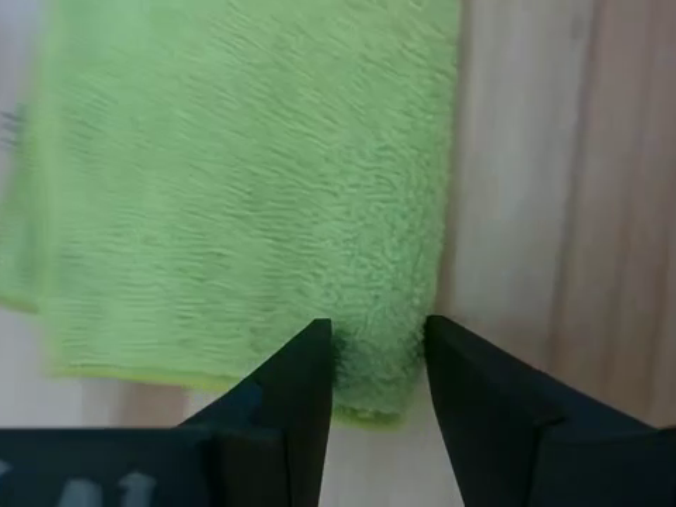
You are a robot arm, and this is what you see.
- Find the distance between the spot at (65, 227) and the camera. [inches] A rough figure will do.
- Looks like 6 in.
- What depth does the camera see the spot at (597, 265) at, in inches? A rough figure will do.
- 4 in.
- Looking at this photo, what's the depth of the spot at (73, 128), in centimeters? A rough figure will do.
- Roughly 16 cm from the viewpoint.
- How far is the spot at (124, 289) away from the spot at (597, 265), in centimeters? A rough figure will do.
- approx 14 cm
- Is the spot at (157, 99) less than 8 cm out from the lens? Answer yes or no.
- no
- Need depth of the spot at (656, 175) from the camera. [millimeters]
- It's about 103 mm away.
